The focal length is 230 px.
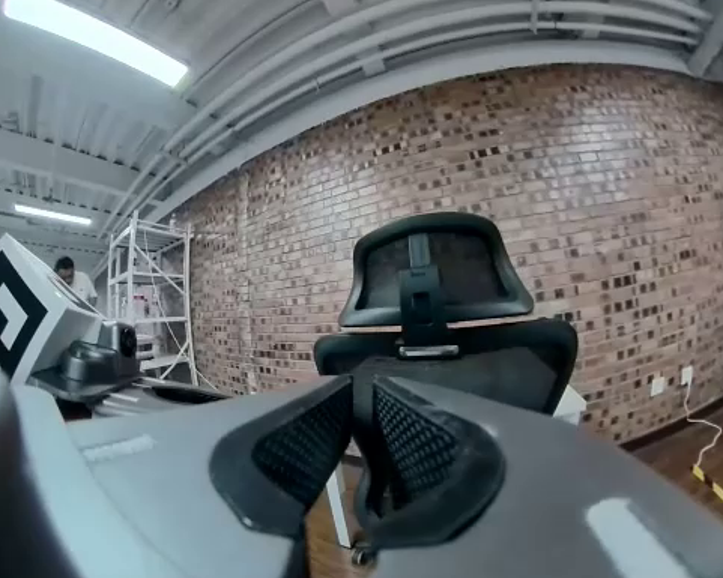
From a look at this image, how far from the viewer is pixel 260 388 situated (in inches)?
62.32

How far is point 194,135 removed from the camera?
1.480 meters

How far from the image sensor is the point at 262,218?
62.19 inches

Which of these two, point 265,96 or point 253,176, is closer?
point 265,96

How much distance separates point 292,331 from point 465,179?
4.485 ft

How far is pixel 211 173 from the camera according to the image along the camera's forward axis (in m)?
1.900

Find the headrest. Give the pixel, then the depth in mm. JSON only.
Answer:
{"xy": [435, 267], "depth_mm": 318}

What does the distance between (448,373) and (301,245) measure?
4.178 feet

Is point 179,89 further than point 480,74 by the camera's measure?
Yes

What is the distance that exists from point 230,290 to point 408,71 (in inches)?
83.56

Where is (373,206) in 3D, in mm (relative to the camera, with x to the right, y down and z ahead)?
(69, -467, 1226)

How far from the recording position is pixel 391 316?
39.1cm

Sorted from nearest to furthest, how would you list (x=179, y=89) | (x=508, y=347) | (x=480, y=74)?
(x=508, y=347) → (x=480, y=74) → (x=179, y=89)

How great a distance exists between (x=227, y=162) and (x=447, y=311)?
2377mm

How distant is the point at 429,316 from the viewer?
12.85 inches

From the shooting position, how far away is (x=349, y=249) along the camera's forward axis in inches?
50.63

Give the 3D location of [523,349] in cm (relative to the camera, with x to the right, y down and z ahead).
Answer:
(25.3, 10.0, 31.0)

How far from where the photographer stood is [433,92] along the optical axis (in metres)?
1.061
